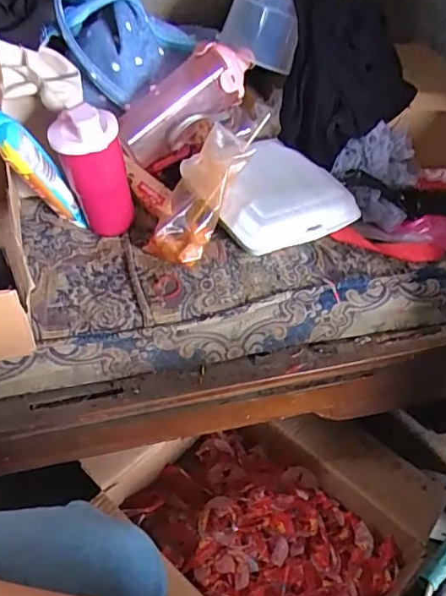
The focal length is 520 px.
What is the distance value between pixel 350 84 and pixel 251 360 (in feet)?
1.21

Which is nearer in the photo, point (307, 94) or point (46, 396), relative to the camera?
point (46, 396)

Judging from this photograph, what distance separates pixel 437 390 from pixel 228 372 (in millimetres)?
331

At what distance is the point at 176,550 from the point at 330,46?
26.68 inches

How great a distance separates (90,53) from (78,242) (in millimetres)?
314

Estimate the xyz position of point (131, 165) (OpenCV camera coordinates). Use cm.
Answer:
(-12.2, -17.4, 71.0)

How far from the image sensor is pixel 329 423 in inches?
29.02

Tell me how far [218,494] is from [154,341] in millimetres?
283

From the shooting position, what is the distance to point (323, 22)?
694mm

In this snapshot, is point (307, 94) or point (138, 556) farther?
point (307, 94)

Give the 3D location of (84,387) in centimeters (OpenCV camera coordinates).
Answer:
(-14.9, 9.7, 55.3)

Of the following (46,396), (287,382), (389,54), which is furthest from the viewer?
(389,54)

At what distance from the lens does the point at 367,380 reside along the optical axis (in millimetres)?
654

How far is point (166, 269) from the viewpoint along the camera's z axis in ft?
2.01

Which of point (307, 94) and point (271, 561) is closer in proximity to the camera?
point (271, 561)

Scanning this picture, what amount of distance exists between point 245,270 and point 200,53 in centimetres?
30.5

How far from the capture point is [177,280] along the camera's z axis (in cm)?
60.7

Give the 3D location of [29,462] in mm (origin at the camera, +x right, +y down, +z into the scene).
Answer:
(-214, 182, 561)

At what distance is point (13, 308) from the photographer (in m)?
0.46

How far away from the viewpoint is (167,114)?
0.73 metres

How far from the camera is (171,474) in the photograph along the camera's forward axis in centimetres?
74.4

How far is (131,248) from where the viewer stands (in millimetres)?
653

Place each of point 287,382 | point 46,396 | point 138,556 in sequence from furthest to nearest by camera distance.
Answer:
point 287,382 > point 46,396 > point 138,556
